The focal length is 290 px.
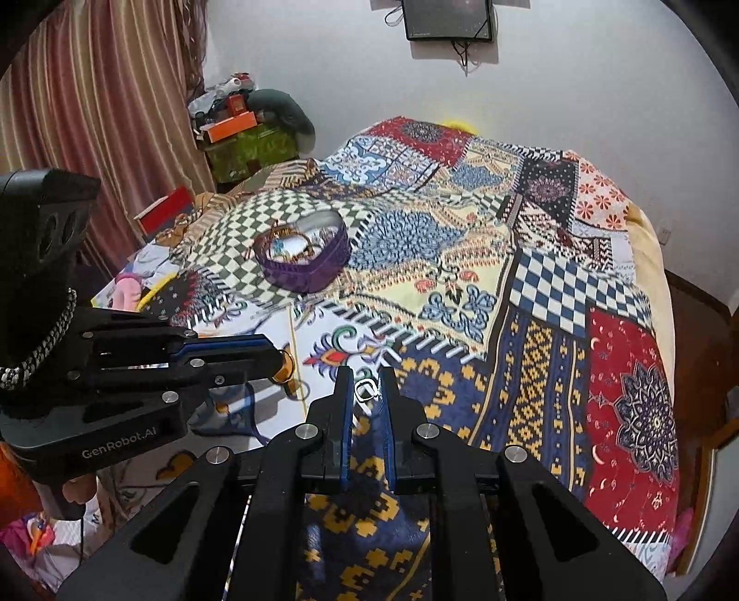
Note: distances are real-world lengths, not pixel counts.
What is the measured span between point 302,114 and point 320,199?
4.671 ft

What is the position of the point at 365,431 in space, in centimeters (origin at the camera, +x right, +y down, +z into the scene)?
(0.3, 6.6, 14.0)

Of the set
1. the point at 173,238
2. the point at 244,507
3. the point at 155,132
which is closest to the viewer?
the point at 244,507

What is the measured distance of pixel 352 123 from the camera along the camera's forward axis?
1.403 m

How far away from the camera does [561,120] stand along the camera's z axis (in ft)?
2.715

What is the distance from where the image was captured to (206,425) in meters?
0.140

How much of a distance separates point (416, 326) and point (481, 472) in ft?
0.446

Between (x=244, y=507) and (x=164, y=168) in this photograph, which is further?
(x=164, y=168)

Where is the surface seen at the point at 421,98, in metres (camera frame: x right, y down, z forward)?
(0.308, -1.029, 1.120)

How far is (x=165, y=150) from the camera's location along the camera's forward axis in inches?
51.37

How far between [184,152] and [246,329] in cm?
187.3

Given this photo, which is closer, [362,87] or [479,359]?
[479,359]

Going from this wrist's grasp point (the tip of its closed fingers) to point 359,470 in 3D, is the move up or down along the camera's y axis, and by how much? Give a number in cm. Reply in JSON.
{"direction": "down", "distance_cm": 4.1}

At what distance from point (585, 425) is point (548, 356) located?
0.213ft

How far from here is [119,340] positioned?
0.108m

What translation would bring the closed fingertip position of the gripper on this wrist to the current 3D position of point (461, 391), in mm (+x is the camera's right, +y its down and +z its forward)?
(58, 14, 25)

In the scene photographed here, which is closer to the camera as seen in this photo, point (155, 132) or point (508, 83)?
point (508, 83)

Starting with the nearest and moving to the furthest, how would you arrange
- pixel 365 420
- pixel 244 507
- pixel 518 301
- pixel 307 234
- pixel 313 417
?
pixel 244 507 → pixel 313 417 → pixel 365 420 → pixel 518 301 → pixel 307 234

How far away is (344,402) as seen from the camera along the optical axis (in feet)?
0.307

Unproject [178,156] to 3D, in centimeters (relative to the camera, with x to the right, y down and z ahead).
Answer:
(-117.2, -95.8, 138.0)

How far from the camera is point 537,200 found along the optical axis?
481 mm

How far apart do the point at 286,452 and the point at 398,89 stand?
1.574 m

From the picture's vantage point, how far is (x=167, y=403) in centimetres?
8.3

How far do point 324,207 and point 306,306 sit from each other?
0.625ft

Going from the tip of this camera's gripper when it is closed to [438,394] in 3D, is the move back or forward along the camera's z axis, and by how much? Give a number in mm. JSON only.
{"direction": "forward", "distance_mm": 25}

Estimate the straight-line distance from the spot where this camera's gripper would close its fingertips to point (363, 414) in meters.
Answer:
0.030

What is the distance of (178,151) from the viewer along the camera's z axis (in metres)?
1.362
